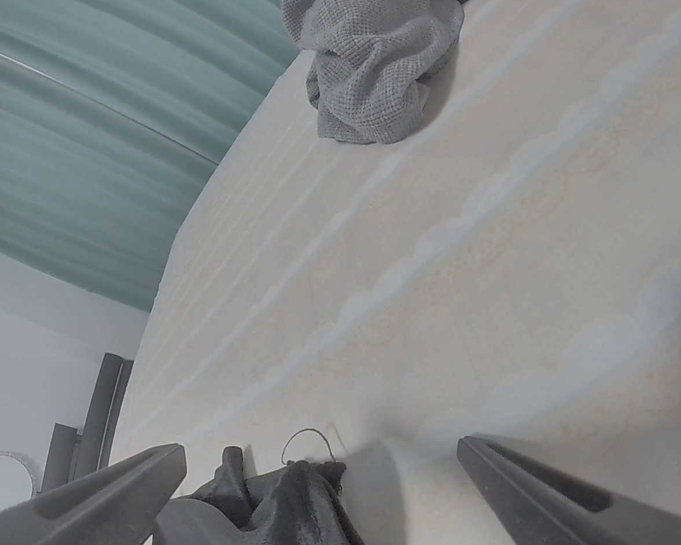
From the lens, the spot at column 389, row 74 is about 16.0 centimeters away.
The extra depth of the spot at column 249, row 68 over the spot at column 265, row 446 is 99.3 centimeters.
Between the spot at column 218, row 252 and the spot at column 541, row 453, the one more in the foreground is the spot at column 541, row 453.
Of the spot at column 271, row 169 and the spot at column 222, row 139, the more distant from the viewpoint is the spot at column 222, row 139.
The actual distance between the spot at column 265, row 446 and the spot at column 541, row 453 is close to 15.3 centimeters.
